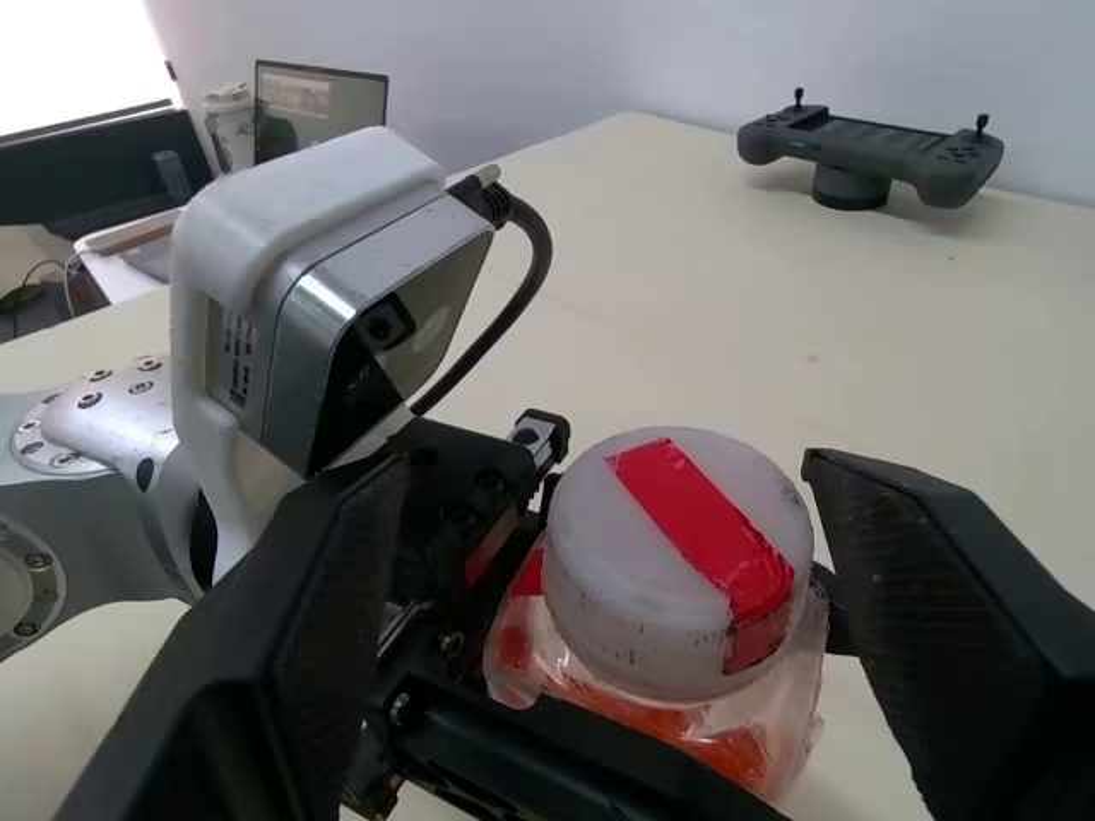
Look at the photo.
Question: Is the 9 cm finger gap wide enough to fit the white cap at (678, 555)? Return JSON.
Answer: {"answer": true}

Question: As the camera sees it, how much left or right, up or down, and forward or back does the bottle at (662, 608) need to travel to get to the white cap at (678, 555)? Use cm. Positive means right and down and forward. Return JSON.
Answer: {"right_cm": 0.3, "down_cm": -0.6, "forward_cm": 0.5}

